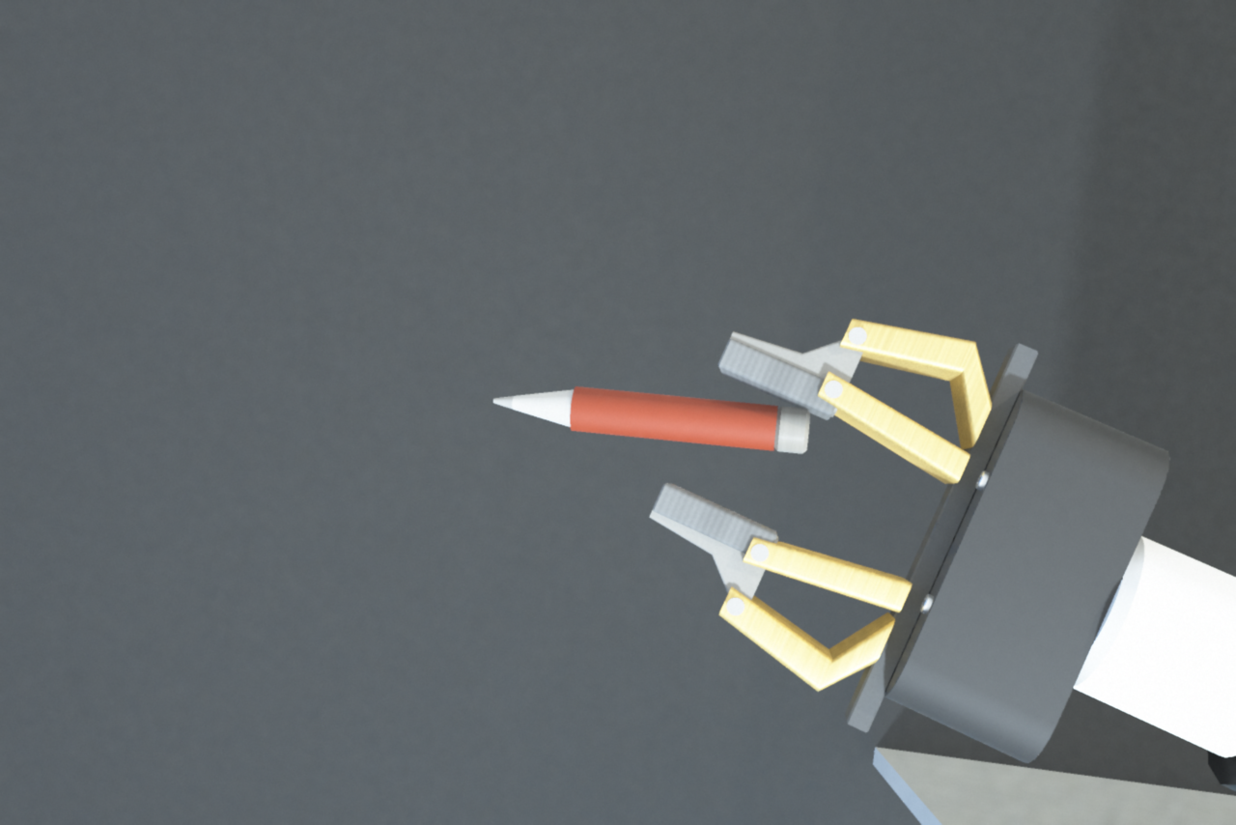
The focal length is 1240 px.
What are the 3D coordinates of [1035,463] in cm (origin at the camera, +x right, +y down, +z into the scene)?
(10.3, 1.3, 30.7)

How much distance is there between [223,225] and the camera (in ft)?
4.755

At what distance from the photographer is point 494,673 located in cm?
143.8

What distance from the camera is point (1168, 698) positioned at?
0.980 feet

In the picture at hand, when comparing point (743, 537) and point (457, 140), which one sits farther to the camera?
point (457, 140)

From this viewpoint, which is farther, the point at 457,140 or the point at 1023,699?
the point at 457,140

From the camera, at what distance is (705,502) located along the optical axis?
0.321 metres

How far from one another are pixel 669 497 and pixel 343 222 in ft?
3.943

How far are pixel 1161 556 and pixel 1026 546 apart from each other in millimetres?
33

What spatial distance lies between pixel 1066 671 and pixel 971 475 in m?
0.053

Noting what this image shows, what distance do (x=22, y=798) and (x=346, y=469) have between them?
0.531m

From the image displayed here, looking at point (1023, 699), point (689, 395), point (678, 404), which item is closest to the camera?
point (1023, 699)

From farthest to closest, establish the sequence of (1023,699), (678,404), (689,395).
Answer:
1. (689,395)
2. (678,404)
3. (1023,699)

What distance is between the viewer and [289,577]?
144.0 centimetres

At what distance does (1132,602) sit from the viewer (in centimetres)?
29.7

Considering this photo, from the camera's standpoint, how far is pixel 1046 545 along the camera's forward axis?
0.305 m

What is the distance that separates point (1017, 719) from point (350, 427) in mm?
1213

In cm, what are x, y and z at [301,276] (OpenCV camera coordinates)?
(-36.9, -15.9, 144.8)

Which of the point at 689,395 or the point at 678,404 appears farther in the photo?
the point at 689,395

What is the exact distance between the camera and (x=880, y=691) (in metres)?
0.318

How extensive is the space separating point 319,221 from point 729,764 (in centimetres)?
79.2

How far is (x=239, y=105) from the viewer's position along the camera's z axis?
1.453 m

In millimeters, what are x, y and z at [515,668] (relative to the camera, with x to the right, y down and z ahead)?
(-119, 296, 1439)
